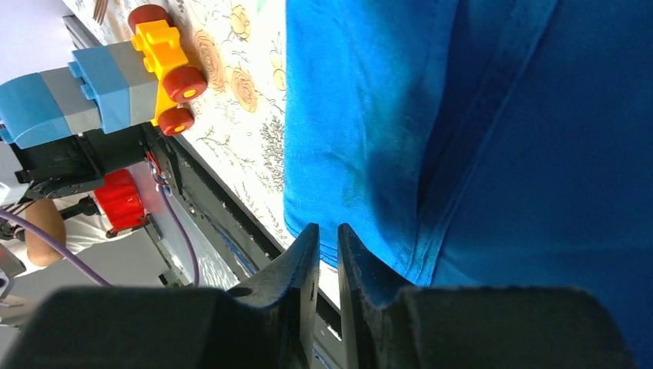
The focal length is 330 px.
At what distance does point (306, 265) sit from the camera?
97 millimetres

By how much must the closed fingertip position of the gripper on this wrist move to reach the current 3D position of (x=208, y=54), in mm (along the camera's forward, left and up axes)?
(66, 78, 105)

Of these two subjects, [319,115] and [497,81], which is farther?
[319,115]

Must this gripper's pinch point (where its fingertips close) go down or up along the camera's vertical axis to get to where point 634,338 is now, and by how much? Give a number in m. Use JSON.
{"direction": "down", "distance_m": 0.024}

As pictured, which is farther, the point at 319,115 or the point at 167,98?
the point at 167,98

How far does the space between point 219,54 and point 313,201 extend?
0.372 feet

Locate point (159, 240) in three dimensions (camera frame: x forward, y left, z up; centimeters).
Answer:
(87.7, 45.2, -13.7)

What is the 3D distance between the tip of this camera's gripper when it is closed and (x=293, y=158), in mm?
38

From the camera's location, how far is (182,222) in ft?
1.694

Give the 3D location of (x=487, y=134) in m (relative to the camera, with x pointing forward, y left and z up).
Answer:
(0.097, -0.046, 0.016)

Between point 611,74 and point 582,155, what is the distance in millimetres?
20

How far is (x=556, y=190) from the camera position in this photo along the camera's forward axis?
0.091m

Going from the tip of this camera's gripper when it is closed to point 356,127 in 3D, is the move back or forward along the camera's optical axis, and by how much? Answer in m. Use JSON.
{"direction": "back", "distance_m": 0.018}

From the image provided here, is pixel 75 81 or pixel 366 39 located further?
pixel 75 81

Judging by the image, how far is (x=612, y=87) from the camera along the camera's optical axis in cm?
7.3

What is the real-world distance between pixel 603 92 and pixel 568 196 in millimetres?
28

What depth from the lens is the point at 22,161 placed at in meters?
0.332

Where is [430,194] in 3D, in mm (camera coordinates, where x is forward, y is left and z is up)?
(121, -37, -2)

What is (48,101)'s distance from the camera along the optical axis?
20.2 cm

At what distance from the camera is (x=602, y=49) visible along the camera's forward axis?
0.071m

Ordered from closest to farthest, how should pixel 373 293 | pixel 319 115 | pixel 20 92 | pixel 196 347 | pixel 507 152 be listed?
pixel 196 347
pixel 373 293
pixel 507 152
pixel 319 115
pixel 20 92

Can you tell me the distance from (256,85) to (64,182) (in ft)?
1.043

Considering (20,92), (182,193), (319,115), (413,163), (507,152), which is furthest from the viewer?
(182,193)

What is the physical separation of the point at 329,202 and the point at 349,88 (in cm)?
5.8

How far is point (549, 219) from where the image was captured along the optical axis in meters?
0.096

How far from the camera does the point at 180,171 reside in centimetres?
39.6

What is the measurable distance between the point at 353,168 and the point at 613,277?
9.1 centimetres
